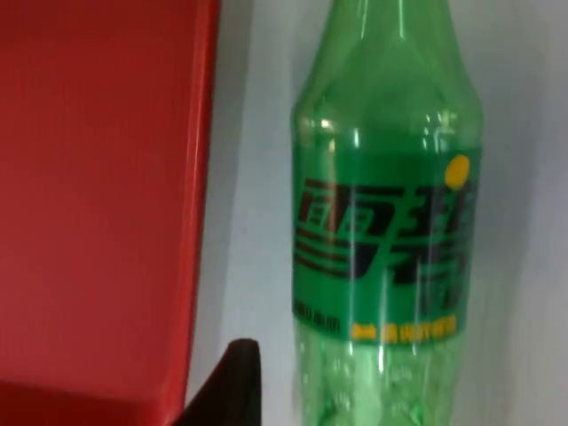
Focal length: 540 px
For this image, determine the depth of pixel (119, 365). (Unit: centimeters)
The camera sees pixel (119, 365) at a depth of 25.0 centimeters.
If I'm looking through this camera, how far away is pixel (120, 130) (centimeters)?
Along the camera's viewing axis, pixel (120, 130) is 22.3 centimeters out.
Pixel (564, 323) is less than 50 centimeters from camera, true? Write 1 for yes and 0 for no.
1
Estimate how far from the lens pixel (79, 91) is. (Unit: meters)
Pixel (79, 91) is at a depth of 0.221 meters.
